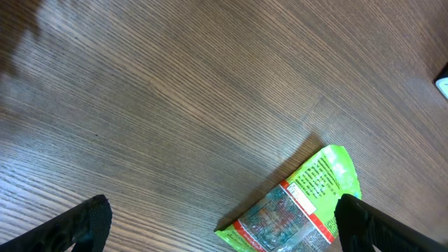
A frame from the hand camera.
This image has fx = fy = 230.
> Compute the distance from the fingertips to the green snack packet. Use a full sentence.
From the end effector fingertips to the green snack packet it is 21.1 centimeters.
